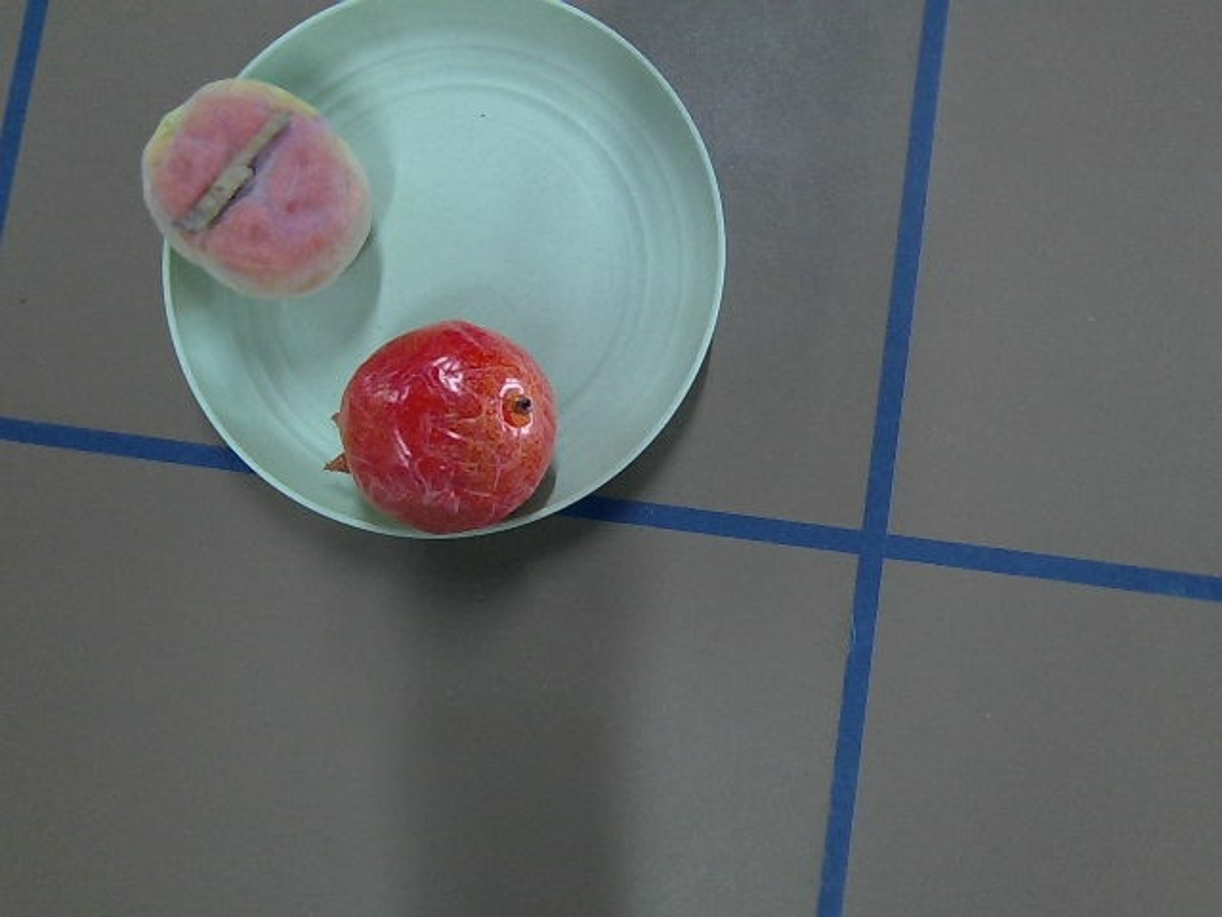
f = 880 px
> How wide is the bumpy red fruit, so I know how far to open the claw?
3 in
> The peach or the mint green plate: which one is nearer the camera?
the peach
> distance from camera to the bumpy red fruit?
12 in
